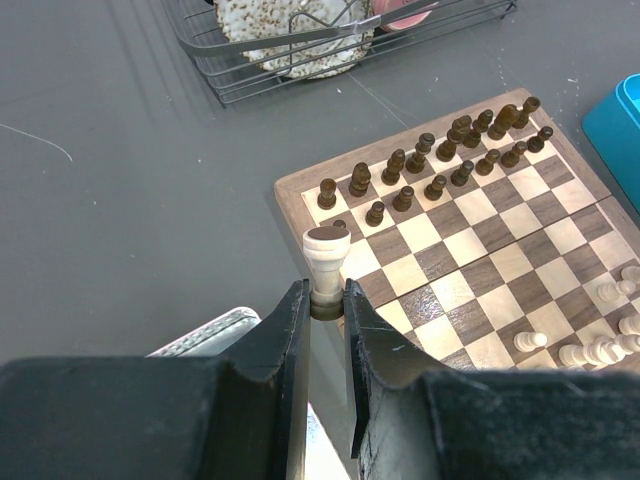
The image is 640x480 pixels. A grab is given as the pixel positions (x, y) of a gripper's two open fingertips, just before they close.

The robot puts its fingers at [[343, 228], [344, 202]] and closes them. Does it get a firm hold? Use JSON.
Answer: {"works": false, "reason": "misses"}

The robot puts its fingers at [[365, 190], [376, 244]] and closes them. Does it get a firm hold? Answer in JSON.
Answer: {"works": false, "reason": "blocked"}

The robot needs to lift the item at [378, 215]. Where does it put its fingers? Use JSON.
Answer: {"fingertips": [[372, 200], [376, 233]]}

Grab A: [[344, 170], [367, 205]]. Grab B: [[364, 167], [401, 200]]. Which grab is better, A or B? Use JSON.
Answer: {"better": "A", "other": "slips"}

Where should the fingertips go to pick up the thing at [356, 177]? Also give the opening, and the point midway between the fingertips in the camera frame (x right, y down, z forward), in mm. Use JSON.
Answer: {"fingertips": [[347, 164], [369, 209]], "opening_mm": 48, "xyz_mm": [29, -48, 347]}

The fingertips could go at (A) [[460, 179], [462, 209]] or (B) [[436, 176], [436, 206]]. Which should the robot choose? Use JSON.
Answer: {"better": "B", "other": "misses"}

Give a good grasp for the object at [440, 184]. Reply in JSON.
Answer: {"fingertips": [[425, 180], [442, 202]]}

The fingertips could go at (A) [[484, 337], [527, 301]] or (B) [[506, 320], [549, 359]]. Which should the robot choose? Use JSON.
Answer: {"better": "B", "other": "misses"}

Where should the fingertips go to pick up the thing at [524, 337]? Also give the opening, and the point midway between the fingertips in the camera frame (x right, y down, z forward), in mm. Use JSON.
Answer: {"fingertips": [[519, 374], [532, 312]], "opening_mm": 52, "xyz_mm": [161, 82, 310]}

